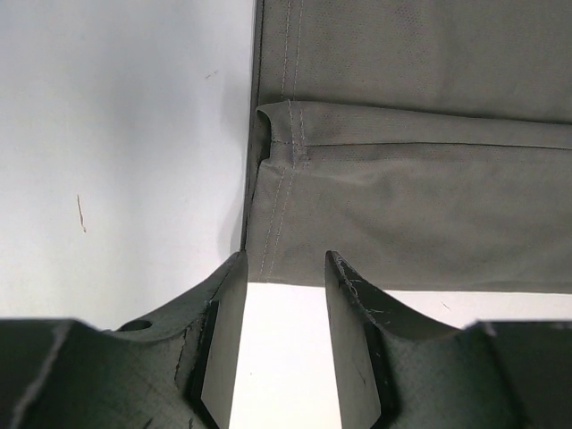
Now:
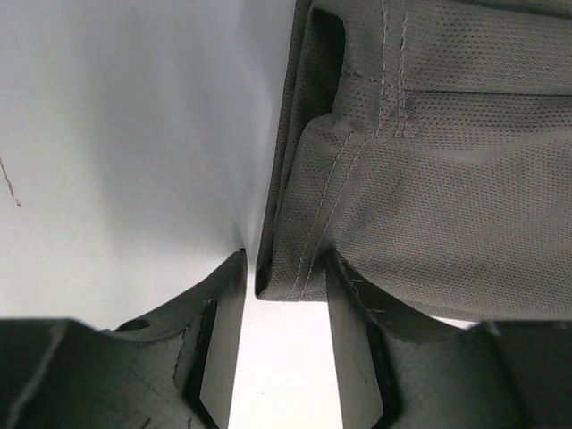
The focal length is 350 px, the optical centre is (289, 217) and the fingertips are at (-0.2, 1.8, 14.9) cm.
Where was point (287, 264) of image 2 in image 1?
[256, 251]
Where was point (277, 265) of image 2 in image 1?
[252, 252]
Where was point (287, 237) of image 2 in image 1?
[256, 233]
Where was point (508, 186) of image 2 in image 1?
[381, 194]
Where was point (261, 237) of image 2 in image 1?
[241, 235]
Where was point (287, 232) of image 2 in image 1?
[256, 231]
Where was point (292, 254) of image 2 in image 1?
[260, 244]
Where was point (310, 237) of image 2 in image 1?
[270, 232]
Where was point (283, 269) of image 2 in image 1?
[257, 255]
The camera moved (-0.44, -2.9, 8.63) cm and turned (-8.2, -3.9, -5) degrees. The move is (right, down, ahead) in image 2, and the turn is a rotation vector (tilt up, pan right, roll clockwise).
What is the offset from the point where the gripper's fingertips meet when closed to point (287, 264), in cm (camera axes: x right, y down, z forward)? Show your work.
In image 1: (256, 251)
Lens distortion: small
Corrected for the turn = (256, 251) rotated by (8.2, 3.9, 5) degrees = (279, 199)
Shift in y = 199 - 264 = -65 px
Pixels from centre = 199 - 217 = -18 px
Depth = (focal length * move down - pixels from centre * move ahead) / shift = (350 * (-2.9) - (-18) * 8.63) / (-65) = (-1015 - (-155.34)) / (-65) = -859.66 / (-65) = 13.2 cm
Right of the camera = (x - centre x) * depth / focal length = (287 - 289) * 13.2 / 350 = -0.1 cm
Down from the camera = (y - centre y) * depth / focal length = (264 - 217) * 13.2 / 350 = 1.8 cm
From the fingertips = (right, down, depth) - fingertips = (-0.1, 1.8, 13.2) - (-0.2, 1.8, 14.9) = (0.1, 0.0, -1.7) cm
Between the fingers? maybe
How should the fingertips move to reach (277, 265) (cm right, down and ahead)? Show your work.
In image 1: (252, 252)
Lens distortion: small
Corrected for the turn = (252, 252) rotated by (8.2, 3.9, 5) degrees = (275, 199)
Shift in y = 199 - 265 = -66 px
Pixels from centre = 199 - 217 = -18 px
Depth = (focal length * move down - pixels from centre * move ahead) / shift = (350 * (-2.9) - (-18) * 8.63) / (-66) = (-1015 - (-155.34)) / (-66) = -859.66 / (-66) = 13.0 cm
Right of the camera = (x - centre x) * depth / focal length = (277 - 289) * 13.0 / 350 = -0.4 cm
Down from the camera = (y - centre y) * depth / focal length = (265 - 217) * 13.0 / 350 = 1.8 cm
From the fingertips = (right, down, depth) - fingertips = (-0.4, 1.8, 13.0) - (-0.2, 1.8, 14.9) = (-0.2, 0.0, -1.9) cm
Between the fingers? maybe
